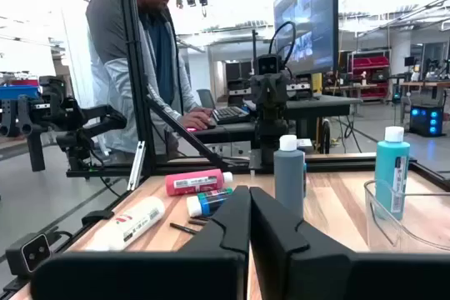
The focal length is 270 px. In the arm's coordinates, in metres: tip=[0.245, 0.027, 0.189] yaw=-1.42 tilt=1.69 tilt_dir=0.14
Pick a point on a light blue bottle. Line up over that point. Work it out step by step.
Light blue bottle: pixel (392, 148)
Going straight down, the gripper lands: below the image
Gap right in the image ≈ 0.268 m
Gap up in the image ≈ 0.338 m
Image right, in the arm's axes = (cos(yaw), sin(yaw)) = (cos(-1.42), sin(-1.42)) = (0.150, -0.989)
Image up, in the arm's axes = (-sin(yaw), cos(yaw)) = (0.989, 0.150)
Move = gap right × image right + gap up × image up = 0.268 × (0.150, -0.989) + 0.338 × (0.989, 0.150) = (0.374, -0.214) m
Target = tip + move = (0.245, 0.027) + (0.374, -0.214) = (0.619, -0.187) m
Length of the move = √(0.374² + (-0.214)²) = 0.431 m
Lined up already (within 0.02 m)? 0.431 ≥ 0.02, so no
